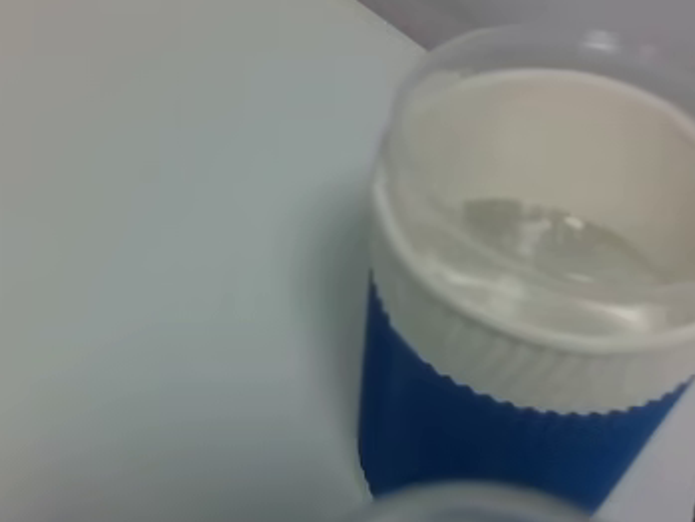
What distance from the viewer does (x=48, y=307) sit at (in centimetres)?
32.9

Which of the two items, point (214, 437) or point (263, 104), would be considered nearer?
point (214, 437)

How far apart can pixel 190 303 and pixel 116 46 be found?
133mm

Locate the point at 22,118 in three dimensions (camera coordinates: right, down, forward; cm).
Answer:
(-10.6, -4.7, 39.0)

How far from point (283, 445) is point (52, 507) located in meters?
0.060

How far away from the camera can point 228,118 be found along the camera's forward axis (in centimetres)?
40.8

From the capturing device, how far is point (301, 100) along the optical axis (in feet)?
1.387

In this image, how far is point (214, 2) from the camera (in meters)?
0.462

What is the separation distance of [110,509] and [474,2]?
0.249m

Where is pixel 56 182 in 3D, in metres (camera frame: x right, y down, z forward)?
(-0.090, -0.024, 0.369)

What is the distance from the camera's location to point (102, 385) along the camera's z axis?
1.022ft

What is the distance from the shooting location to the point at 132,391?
311 mm

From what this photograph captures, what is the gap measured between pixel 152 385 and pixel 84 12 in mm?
186

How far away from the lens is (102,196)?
36.7 centimetres

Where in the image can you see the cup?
(560, 289)

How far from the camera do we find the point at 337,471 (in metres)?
0.302
